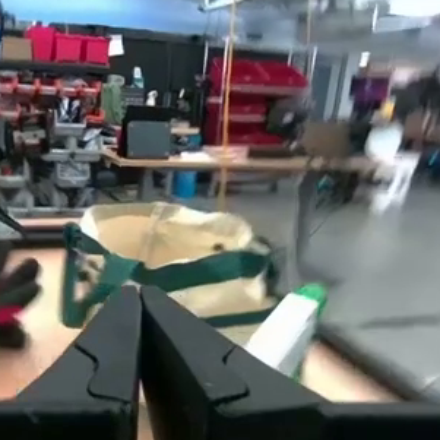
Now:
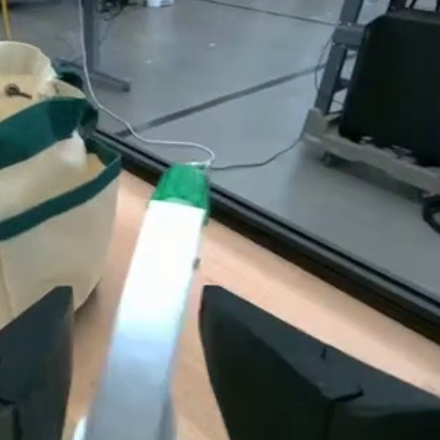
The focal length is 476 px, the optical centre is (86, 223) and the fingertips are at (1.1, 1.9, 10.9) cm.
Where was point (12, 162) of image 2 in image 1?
[210, 282]
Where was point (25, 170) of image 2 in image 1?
[217, 289]
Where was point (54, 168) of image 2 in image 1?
[237, 295]
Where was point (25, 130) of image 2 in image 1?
[222, 264]
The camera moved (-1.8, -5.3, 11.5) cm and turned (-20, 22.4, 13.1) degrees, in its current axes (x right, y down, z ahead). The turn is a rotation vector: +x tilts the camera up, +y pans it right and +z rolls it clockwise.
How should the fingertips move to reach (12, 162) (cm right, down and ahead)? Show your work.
In image 1: (210, 282)
Lens distortion: small
With the camera's turn undone = (210, 282) rotated by (20, -22.4, -13.1) degrees = (12, 105)
Shift in y = 105 - 162 = -57 px
Pixels from centre = 105 - 223 = -118 px
Depth = (focal length × move down - pixels from centre × move ahead) / shift = (476 × (-5.3) - (-118) × 11.5) / (-57) = (-2522.8 - (-1357)) / (-57) = -1165.8 / (-57) = 20.5 cm
Right of the camera = (x - centre x) × depth / focal length = (12 - 86) × 20.5 / 476 = -3.2 cm
Down from the camera = (y - centre y) × depth / focal length = (162 - 223) × 20.5 / 476 = -2.6 cm
From the fingertips = (right, down, depth) - fingertips = (-3.2, -2.6, 20.5) - (1.1, 1.9, 10.9) = (-4.3, -4.5, 9.6) cm
If I closed now, would that point be between the fingertips? no
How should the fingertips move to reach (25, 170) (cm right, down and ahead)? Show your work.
In image 1: (217, 289)
Lens distortion: small
With the camera's turn undone = (217, 289) rotated by (20, -22.4, -13.1) degrees = (20, 111)
Shift in y = 111 - 170 = -59 px
Pixels from centre = 111 - 223 = -112 px
Depth = (focal length × move down - pixels from centre × move ahead) / shift = (476 × (-5.3) - (-112) × 11.5) / (-59) = (-2522.8 - (-1288)) / (-59) = -1234.8 / (-59) = 20.9 cm
Right of the camera = (x - centre x) × depth / focal length = (25 - 86) × 20.9 / 476 = -2.7 cm
Down from the camera = (y - centre y) × depth / focal length = (170 - 223) × 20.9 / 476 = -2.3 cm
From the fingertips = (right, down, depth) - fingertips = (-2.7, -2.3, 20.9) - (1.1, 1.9, 10.9) = (-3.8, -4.2, 10.0) cm
If I closed now, would that point be between the fingertips? no
